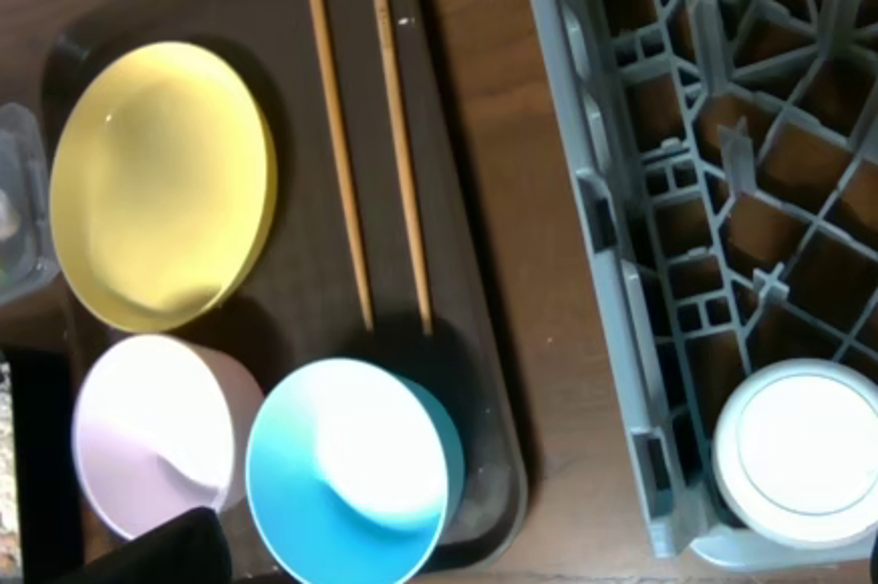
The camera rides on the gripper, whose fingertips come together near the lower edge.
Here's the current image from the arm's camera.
the black tray at pixel <228, 7> relative offset (hand frame) ... Left 20.2 centimetres / up 8.3 centimetres / forward 39.2 centimetres.
